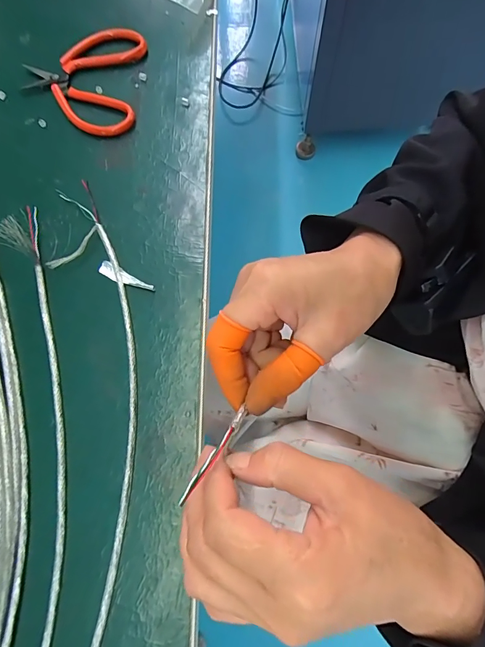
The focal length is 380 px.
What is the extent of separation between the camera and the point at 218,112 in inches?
48.81

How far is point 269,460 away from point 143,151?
0.27 metres

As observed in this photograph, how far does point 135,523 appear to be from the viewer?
0.24 meters

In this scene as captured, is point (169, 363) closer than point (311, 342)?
No

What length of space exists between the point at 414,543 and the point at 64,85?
41.3 centimetres

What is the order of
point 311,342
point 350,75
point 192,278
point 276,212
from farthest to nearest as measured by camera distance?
point 276,212 → point 350,75 → point 192,278 → point 311,342

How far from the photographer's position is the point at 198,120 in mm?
321

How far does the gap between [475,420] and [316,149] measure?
3.482 ft

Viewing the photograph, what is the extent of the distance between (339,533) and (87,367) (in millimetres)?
193

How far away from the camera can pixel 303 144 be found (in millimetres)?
1171

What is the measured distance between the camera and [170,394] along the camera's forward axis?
261mm

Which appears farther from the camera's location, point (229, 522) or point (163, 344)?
point (163, 344)

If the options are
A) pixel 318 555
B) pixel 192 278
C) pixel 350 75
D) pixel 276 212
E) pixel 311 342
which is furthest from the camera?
pixel 276 212

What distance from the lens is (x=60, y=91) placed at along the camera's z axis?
0.33 metres

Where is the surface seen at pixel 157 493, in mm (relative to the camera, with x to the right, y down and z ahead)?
(-55, 109, 244)

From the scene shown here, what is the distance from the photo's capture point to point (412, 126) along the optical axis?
1.09 meters

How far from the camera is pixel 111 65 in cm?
33.4

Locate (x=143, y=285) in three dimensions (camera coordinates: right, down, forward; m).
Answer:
(-0.073, -0.028, 0.281)

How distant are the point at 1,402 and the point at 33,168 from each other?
0.627 ft

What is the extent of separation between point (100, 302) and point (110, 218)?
6.9cm

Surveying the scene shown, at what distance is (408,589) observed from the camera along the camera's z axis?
0.16m

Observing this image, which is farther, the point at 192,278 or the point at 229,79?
the point at 229,79

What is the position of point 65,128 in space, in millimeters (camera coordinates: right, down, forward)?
(-149, -164, 320)
